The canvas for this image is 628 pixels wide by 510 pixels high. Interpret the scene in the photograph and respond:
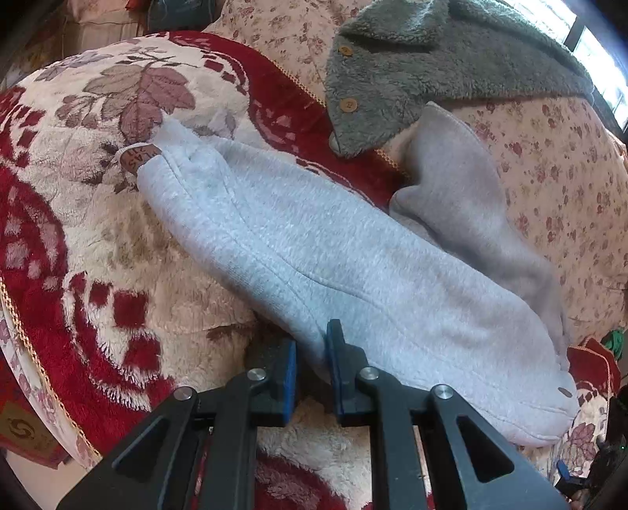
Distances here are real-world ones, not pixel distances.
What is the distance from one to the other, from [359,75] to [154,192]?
0.373 metres

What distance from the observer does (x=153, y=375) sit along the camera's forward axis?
10.7cm

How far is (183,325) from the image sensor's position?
132 mm

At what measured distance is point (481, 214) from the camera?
0.231 meters

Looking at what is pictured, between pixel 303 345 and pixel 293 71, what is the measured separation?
17.71 inches

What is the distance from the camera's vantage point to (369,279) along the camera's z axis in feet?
0.485

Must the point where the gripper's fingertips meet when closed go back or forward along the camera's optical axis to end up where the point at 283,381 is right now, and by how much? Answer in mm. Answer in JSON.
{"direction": "back", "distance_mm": 55}

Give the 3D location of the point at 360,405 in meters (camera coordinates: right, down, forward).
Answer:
(0.016, 0.046, 0.068)

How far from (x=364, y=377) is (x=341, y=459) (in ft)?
0.268

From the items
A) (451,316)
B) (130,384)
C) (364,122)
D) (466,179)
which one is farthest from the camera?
(364,122)

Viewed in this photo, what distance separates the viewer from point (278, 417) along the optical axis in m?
0.065

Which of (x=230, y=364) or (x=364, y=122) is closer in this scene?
(x=230, y=364)

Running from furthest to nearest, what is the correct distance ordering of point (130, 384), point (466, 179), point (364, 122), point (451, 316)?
point (364, 122) > point (466, 179) > point (451, 316) > point (130, 384)

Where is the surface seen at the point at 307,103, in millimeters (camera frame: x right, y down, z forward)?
(-8, -269, 339)

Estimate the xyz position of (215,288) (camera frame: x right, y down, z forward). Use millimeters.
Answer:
(-67, 16, 156)

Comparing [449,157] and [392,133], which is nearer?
[449,157]

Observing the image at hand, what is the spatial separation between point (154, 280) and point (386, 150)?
36.5 centimetres

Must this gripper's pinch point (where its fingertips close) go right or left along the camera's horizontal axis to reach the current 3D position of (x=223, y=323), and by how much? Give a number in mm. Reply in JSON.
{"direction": "left", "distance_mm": 56}

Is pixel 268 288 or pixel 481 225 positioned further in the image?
pixel 481 225

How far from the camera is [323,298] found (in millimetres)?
135

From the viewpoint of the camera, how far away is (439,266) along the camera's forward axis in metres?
0.160

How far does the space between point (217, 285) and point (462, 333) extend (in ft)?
0.586

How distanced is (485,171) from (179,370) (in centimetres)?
35.3

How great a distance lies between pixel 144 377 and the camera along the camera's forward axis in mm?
104

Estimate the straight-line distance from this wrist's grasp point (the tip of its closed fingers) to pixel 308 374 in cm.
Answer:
3.4

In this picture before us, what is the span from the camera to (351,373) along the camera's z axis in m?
0.081

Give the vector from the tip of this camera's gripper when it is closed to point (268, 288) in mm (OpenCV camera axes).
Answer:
(-20, -24, -23)
